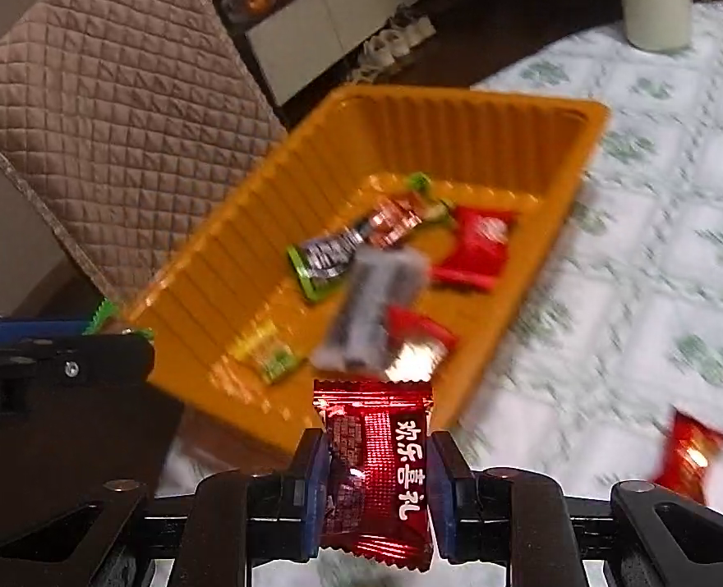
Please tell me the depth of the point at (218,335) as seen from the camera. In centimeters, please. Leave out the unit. 38.7
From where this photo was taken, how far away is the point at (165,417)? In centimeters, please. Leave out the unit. 143.3
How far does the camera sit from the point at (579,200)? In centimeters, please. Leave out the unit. 39.0
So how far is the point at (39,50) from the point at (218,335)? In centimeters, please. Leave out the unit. 59.4
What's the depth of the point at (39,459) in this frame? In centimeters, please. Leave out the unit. 148.2
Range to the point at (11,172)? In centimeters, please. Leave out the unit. 70.5
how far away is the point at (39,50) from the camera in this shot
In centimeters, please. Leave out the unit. 70.8
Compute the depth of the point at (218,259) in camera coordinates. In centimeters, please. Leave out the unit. 38.5
